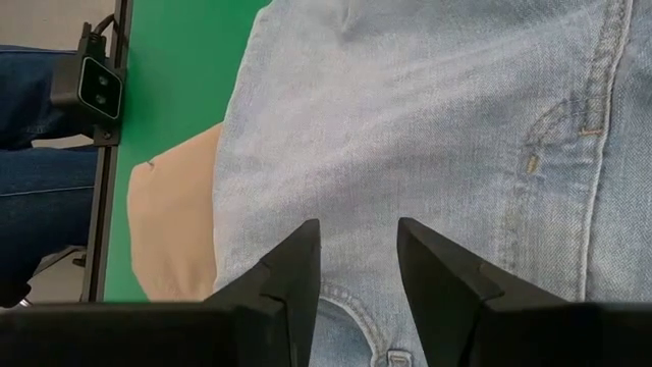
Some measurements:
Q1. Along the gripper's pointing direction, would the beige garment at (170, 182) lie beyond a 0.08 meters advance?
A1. Yes

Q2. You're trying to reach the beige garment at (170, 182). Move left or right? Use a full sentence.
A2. The beige garment at (170, 182) is positioned to the gripper's left.

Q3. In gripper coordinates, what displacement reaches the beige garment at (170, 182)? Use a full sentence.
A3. Move the gripper 0.143 meters left, 0.040 meters down and 0.162 meters forward.

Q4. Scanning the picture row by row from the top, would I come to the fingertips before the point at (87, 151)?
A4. No.

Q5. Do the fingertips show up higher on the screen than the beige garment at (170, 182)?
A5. No.

